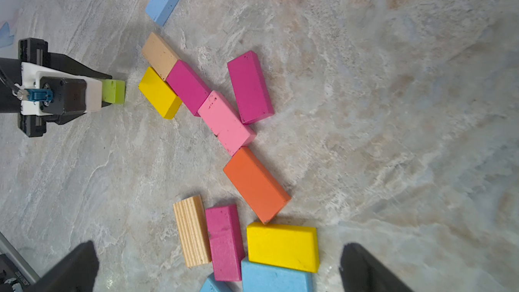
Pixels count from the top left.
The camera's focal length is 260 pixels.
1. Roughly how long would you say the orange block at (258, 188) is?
6.0 cm.
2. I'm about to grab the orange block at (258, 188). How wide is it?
3.3 cm.
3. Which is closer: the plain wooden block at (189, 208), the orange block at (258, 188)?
The orange block.
